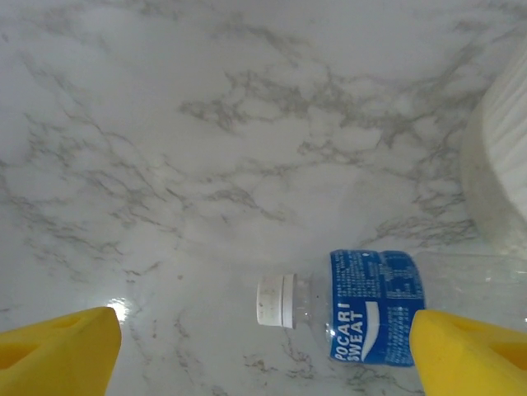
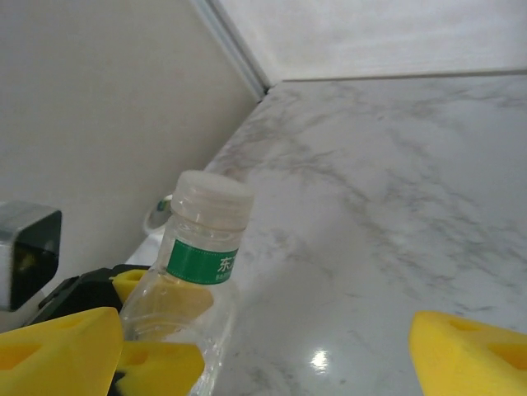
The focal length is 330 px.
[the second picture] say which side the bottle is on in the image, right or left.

Left

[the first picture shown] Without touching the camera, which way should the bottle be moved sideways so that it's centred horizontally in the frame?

Left

